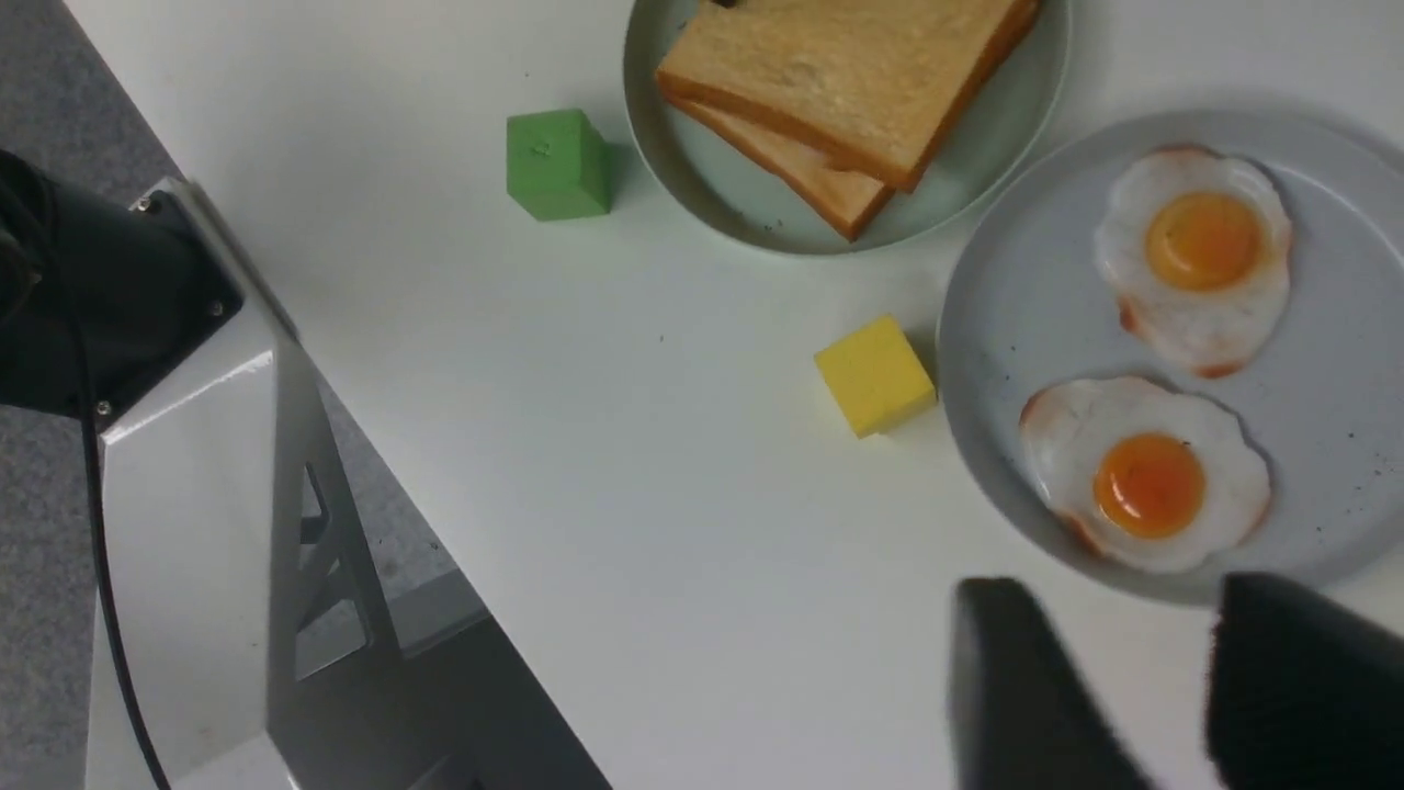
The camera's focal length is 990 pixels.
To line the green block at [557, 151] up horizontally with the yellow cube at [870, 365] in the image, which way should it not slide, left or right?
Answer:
left
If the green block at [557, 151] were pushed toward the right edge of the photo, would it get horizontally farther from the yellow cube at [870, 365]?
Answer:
no
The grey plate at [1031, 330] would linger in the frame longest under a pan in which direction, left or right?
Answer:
right
